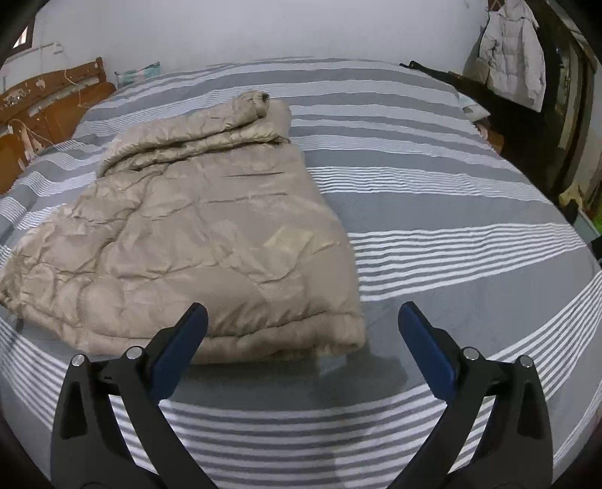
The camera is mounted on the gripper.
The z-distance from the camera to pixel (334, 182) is 13.5 inches.
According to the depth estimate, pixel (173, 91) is 32.0 inches from the camera.
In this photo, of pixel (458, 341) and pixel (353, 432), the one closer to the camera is pixel (353, 432).
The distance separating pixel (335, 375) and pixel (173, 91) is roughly 47.8 inches.
